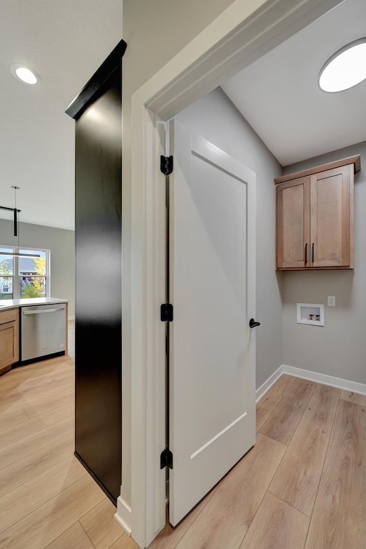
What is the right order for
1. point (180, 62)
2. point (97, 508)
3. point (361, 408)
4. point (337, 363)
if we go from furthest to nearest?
point (337, 363)
point (361, 408)
point (97, 508)
point (180, 62)

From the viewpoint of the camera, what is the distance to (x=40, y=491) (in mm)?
1338

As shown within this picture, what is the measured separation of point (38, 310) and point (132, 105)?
327cm

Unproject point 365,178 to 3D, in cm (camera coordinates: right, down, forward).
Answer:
(191, -100, 237)

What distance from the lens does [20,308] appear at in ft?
10.6

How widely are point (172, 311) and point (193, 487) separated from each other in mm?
981

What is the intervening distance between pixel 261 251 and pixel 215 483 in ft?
6.23

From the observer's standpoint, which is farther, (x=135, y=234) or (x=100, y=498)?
(x=100, y=498)

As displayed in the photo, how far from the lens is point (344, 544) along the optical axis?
3.39 feet

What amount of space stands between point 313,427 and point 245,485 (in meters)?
0.87

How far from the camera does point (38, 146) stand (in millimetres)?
2565

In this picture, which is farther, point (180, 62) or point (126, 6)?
point (126, 6)

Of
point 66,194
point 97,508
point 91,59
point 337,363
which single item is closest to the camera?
point 97,508

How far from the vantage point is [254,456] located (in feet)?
5.19

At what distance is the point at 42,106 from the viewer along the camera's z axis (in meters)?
1.97

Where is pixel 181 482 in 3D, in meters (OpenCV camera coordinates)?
(-0.01, 1.06, 1.12)

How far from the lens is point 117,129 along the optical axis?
4.05ft

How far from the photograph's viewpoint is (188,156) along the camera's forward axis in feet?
3.80

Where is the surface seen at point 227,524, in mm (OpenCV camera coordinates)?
(231, 1292, 1126)

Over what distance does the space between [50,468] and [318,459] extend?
1856mm

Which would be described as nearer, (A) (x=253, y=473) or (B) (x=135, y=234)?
(B) (x=135, y=234)

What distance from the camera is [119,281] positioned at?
121 centimetres

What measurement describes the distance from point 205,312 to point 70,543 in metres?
1.28
